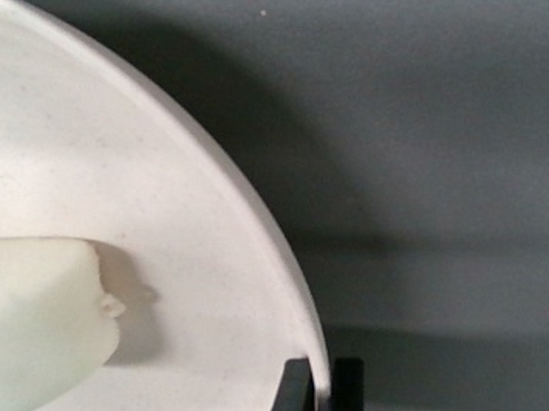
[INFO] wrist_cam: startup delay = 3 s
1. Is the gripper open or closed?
It looks closed on the rim, with one finger on each side of it.
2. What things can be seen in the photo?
A round white dish with a pale, rounded object on it, a dark grey surface, and the tips of two black gripper fingers.
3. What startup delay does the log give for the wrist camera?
The log gives a startup delay of 3 s.
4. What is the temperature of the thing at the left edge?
Can't tell from the photo.
5. How distant is the plate at x=84, y=173 from pixel x=88, y=136? (Unit: meters) Just the number.
0.011
